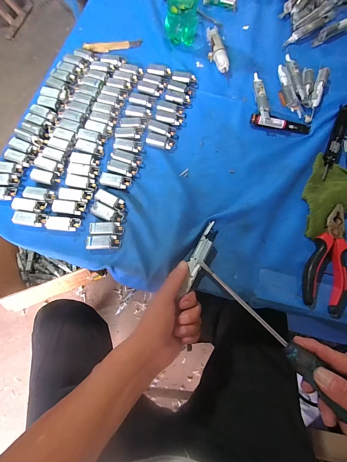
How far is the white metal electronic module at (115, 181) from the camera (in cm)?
37.7
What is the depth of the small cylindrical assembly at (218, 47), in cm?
48.0
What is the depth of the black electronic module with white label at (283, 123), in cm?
42.7
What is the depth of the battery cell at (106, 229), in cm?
35.3
